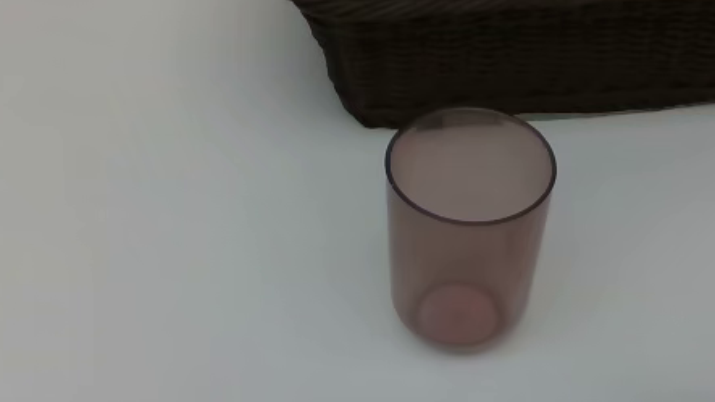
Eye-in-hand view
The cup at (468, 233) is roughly 2.6 in across.
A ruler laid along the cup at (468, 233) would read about 4.3 in.
